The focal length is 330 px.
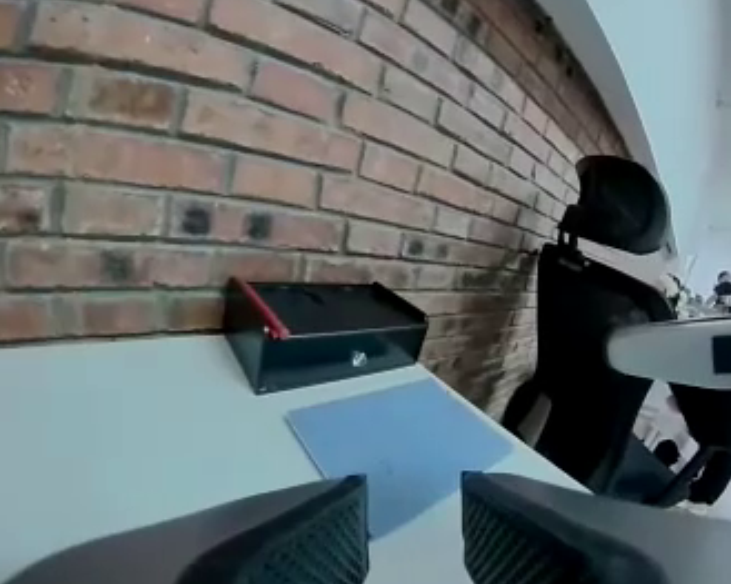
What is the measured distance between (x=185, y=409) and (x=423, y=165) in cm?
48.8

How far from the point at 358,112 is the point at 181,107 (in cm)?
22.9

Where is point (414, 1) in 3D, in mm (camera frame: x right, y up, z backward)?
(57, 431, -409)

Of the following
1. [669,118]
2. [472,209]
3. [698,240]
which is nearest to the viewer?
[472,209]

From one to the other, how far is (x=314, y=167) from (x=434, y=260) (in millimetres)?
312

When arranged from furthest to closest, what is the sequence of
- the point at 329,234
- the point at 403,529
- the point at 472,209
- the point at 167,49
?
the point at 472,209 → the point at 329,234 → the point at 167,49 → the point at 403,529

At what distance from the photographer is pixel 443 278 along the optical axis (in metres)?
0.69

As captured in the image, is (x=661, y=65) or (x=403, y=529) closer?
(x=403, y=529)

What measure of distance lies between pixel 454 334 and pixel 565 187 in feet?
1.86

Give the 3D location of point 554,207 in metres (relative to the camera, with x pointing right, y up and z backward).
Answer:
(0.544, 0.256, -0.875)

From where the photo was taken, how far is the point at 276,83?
0.37 meters

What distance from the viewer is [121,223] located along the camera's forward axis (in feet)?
1.09

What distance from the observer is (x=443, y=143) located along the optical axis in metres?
0.55

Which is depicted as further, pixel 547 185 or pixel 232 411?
pixel 547 185

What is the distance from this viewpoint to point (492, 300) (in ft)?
2.79

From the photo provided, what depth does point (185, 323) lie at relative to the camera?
41.6 centimetres

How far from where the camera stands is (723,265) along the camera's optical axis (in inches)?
122.30

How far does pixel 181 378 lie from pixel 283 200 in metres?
0.25

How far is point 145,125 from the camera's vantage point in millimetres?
311

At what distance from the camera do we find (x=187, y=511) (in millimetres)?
203

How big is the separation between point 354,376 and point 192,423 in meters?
0.20

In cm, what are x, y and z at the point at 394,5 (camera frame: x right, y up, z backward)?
(2.8, 40.7, -39.9)
